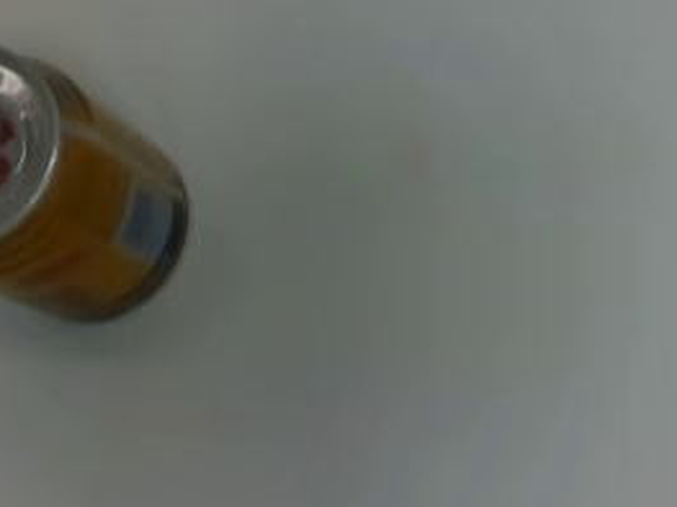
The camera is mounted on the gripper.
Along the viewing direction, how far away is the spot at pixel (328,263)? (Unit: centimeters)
49.1 cm.
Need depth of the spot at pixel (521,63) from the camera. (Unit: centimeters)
49.0 cm.
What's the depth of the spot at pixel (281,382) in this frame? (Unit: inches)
19.1 in.
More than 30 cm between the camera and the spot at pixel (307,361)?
Yes.
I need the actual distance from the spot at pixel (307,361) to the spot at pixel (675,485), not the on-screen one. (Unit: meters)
0.119 m.
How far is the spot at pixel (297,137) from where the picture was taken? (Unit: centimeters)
50.8 cm.
